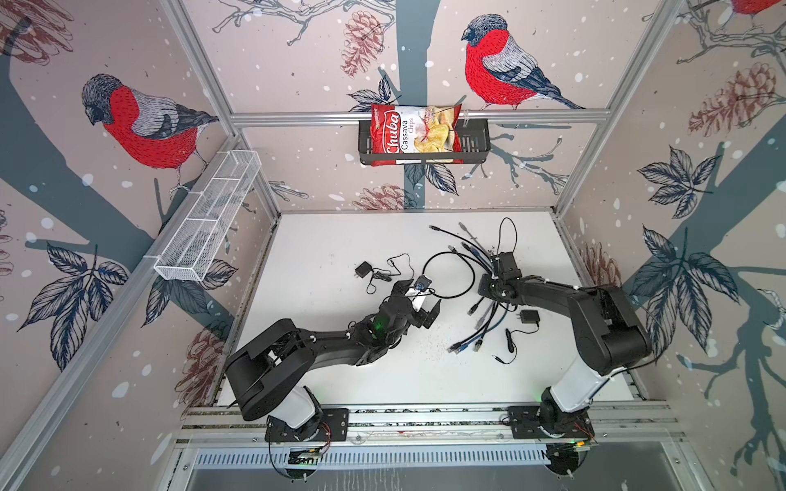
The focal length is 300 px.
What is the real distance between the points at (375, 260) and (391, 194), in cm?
31.2
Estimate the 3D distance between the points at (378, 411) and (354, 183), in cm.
80.0
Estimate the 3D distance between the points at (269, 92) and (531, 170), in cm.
96.9
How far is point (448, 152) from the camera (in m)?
0.913
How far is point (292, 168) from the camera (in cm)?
113.9
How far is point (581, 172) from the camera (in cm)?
112.6
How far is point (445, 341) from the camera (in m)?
0.889
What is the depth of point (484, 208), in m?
1.298
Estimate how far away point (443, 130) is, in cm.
90.2
